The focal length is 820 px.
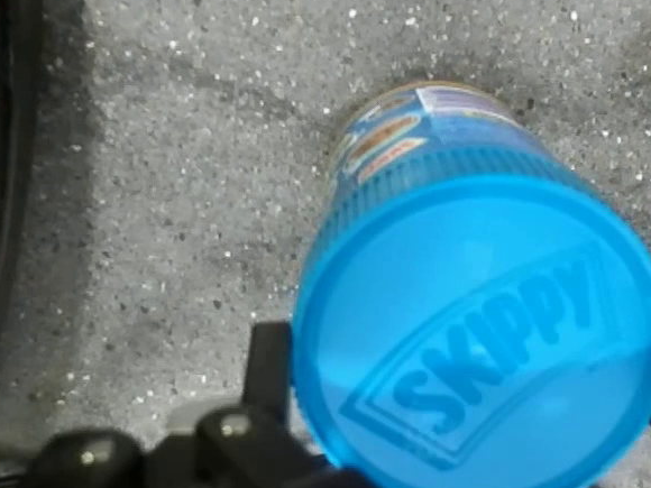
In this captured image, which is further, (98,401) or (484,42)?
(98,401)

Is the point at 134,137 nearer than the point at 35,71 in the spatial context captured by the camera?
No

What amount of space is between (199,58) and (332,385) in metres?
0.148

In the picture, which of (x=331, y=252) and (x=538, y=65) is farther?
(x=538, y=65)

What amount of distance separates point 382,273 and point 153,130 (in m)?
0.148

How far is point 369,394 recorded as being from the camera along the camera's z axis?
16.5cm

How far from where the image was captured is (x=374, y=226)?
156 millimetres

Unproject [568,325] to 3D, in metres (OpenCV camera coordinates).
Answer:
(0.047, 0.016, 0.160)

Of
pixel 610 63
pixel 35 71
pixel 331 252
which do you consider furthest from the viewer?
pixel 610 63

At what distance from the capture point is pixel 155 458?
11.8cm

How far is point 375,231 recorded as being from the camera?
15.6cm

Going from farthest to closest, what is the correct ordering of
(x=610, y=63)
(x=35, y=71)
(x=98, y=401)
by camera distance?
(x=98, y=401) > (x=610, y=63) > (x=35, y=71)

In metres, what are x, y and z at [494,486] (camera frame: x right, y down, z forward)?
(0.035, 0.050, 0.169)

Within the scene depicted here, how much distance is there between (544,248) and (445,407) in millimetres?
38

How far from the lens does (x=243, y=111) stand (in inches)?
11.00

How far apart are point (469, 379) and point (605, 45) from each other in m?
0.155

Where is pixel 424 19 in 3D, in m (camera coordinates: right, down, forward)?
(0.032, -0.072, 0.269)

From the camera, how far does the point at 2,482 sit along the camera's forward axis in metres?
0.325

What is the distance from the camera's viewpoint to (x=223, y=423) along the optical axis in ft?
0.389

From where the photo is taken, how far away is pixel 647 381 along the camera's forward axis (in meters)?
0.161

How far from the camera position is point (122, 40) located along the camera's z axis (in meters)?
0.272

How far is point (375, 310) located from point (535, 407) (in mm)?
38

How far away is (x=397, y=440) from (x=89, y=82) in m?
0.172
